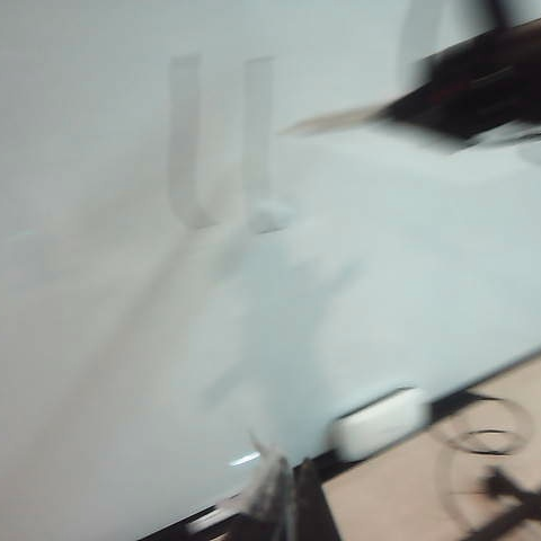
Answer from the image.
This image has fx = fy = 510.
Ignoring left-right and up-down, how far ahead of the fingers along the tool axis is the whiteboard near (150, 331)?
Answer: About 346 mm, forward only.
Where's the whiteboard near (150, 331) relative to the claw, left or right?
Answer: Confirmed: left.
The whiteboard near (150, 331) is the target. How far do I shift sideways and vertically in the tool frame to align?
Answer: The gripper should go 183 mm to the left and 217 mm down.
